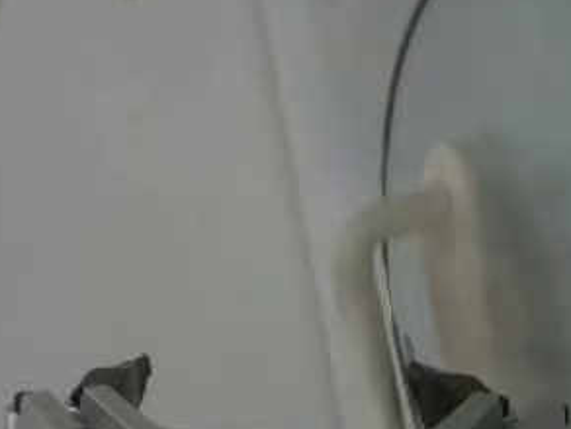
pixel x=241, y=382 further than 30 cm from cam
Options: Yes | No
Answer:
Yes
Measure pixel x=241, y=382 to pixel x=523, y=91, straight line.
Options: 39 cm | 22 cm | 69 cm
Answer:
39 cm
Estimate how far from the lens pixel x=120, y=194 is.
Options: 263 cm | 57 cm | 123 cm | 27 cm
Answer:
57 cm
Checking: how far is pixel x=57, y=382 from pixel x=550, y=206?
Options: 11 cm | 22 cm | 5 cm | 44 cm
Answer:
44 cm
Which lies at a shorter distance from the camera: pixel x=6, y=181 or pixel x=550, y=206?
Options: pixel x=6, y=181 | pixel x=550, y=206
Answer:
pixel x=550, y=206
Tell me how far into the scene pixel x=523, y=91 sits, measured from the camera.
Options: 83 cm | 45 cm | 13 cm | 24 cm
Answer:
24 cm
Using depth, how far is pixel x=194, y=26 from pixel x=6, y=181?
Options: 23 cm | 50 cm
Answer:
23 cm
What is the depth value of pixel x=194, y=26?
Options: 61 cm | 35 cm | 11 cm | 20 cm
Answer:
61 cm
